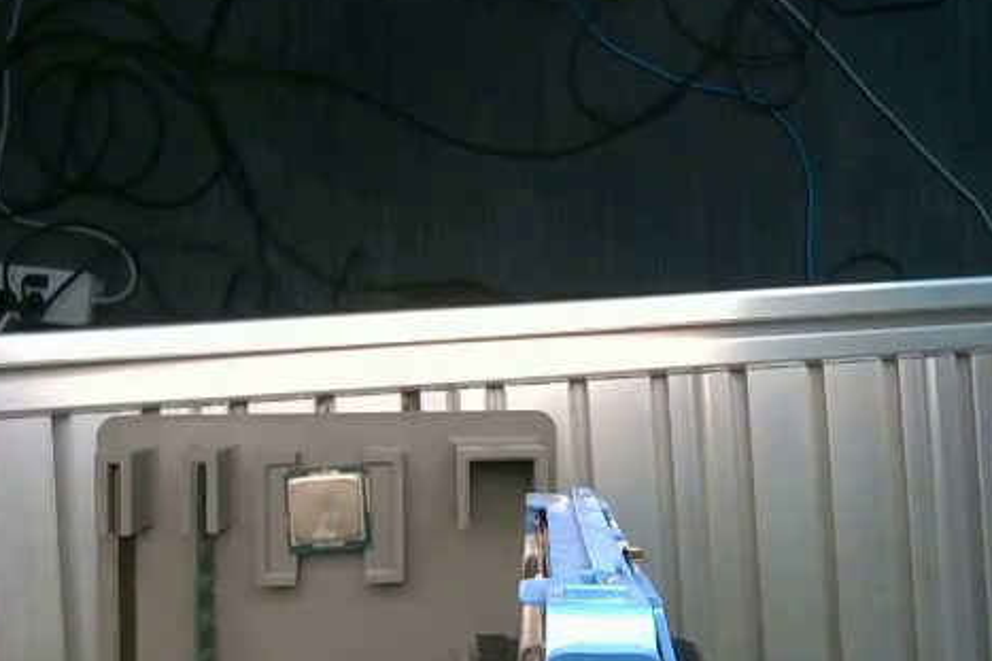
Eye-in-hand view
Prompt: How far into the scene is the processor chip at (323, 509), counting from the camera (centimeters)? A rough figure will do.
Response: Approximately 37 centimeters.

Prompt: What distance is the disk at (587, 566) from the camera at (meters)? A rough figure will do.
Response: Approximately 0.16 meters.

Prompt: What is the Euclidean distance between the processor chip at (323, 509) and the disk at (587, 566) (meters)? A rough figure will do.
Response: Approximately 0.24 meters.

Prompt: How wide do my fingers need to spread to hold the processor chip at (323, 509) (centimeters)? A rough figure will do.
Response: Approximately 3 centimeters.

